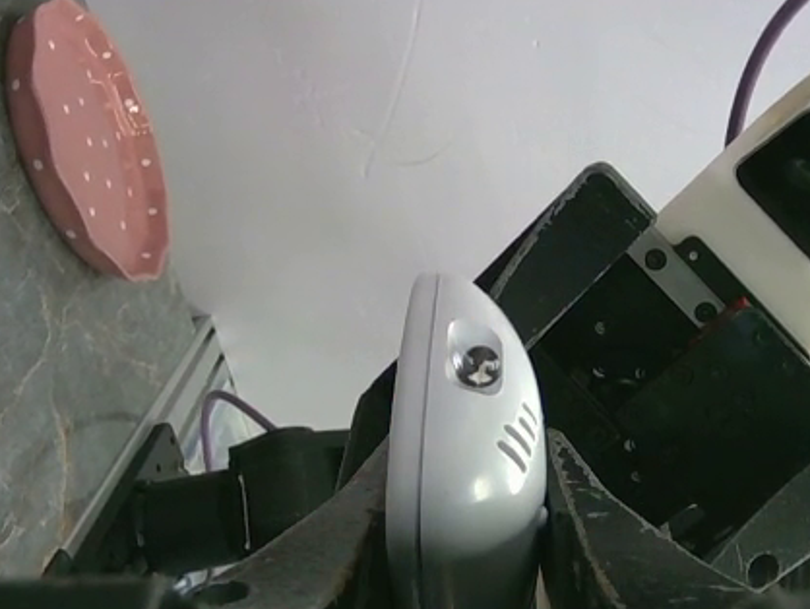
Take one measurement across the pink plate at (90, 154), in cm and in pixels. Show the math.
Real size ≈ 18.4 cm
Opposite edges: (31, 15), (146, 278)
Size in pixels = sqrt((146 - 31)^2 + (278 - 15)^2) = 287 px
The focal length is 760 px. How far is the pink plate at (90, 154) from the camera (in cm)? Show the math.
Depth = focal length * real size / size in pixels = 760 * 18.4 / 287 = 48.7 cm
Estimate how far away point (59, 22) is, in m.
0.500
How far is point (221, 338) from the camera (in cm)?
78.0
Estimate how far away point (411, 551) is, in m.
0.085
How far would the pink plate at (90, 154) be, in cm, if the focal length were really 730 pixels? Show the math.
Depth = focal length * real size / size in pixels = 730 * 18.4 / 287 = 46.8 cm
